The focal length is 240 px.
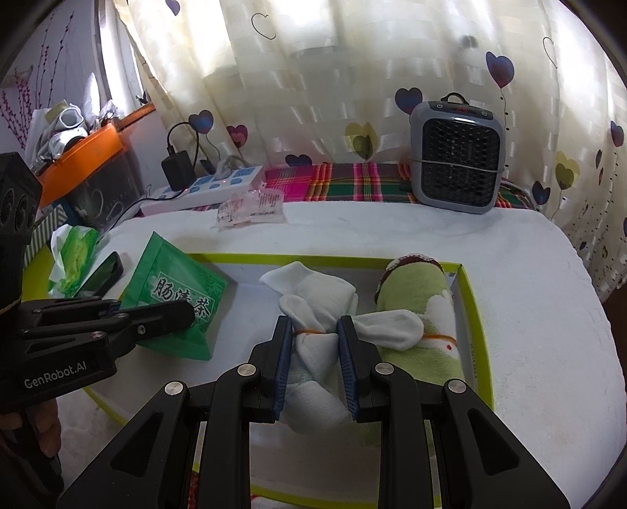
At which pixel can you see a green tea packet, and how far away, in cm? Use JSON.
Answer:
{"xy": [173, 290], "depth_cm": 14.0}

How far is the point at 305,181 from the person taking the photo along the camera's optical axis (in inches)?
14.52

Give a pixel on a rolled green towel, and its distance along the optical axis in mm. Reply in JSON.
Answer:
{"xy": [415, 305], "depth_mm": 116}

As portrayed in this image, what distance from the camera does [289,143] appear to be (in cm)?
37.9

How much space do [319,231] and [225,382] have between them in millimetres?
196

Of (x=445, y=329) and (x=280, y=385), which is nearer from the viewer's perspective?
(x=280, y=385)

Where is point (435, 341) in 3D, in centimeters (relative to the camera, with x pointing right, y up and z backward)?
(6.0, -3.8, -10.1)

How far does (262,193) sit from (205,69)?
0.273 metres

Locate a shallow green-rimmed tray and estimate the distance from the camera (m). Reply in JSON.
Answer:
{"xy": [476, 313], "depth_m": 0.118}

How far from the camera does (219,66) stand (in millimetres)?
290

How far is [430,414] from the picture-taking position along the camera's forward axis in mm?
62

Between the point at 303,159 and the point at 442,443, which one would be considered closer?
the point at 442,443

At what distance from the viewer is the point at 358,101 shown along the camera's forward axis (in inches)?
12.09

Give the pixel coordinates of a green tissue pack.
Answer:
[75, 254]

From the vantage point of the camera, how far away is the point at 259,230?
258 mm

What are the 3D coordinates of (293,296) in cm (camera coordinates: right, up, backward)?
(-1.0, -1.9, -13.1)

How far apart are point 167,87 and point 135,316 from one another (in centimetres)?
39.7

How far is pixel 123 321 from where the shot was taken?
9.1cm

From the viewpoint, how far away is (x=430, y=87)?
0.250 meters

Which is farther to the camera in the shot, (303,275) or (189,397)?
(303,275)

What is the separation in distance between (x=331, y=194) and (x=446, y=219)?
0.158m
